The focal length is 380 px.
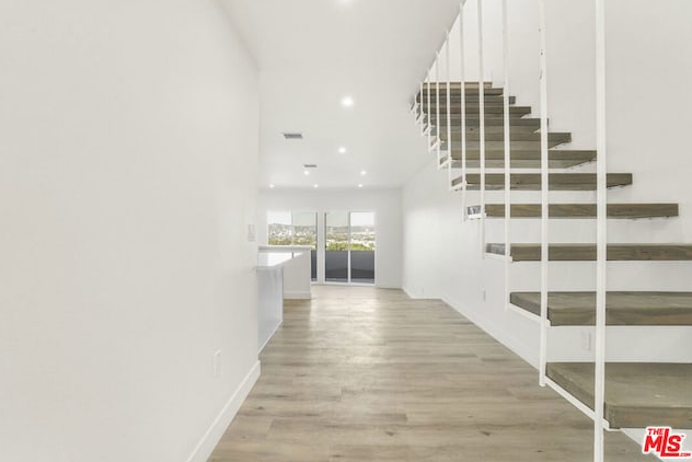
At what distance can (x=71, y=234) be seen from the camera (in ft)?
3.34

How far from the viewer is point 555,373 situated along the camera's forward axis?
1448 mm

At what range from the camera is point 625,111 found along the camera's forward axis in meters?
2.21

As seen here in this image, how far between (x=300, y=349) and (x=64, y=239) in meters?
3.00

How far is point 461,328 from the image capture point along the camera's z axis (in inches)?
178

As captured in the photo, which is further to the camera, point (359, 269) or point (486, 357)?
point (359, 269)

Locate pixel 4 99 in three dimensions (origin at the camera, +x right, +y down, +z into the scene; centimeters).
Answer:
(-76, -29, 83)

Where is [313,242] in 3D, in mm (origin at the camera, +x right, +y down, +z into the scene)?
(-955, 338, 11068)

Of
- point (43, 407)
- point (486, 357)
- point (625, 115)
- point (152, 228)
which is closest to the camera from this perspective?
point (43, 407)

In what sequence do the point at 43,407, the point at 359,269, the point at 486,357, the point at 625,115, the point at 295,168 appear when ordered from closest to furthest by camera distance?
the point at 43,407
the point at 625,115
the point at 486,357
the point at 295,168
the point at 359,269

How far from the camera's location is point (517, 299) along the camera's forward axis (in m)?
1.72

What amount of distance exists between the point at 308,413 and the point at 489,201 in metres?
3.00

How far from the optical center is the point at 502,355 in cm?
353

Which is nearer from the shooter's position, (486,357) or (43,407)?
(43,407)

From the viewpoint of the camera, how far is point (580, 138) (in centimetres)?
279

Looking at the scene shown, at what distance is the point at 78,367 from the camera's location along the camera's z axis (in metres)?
1.04

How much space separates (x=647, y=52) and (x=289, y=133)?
3814mm

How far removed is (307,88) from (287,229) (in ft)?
26.0

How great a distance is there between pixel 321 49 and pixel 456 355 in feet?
9.49

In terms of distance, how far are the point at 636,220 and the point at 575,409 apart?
1267 mm

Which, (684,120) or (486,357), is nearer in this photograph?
(684,120)

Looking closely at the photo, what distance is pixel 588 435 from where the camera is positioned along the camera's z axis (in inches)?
85.4

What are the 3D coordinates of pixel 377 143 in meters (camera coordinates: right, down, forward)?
(0.47, -1.31, 5.62)
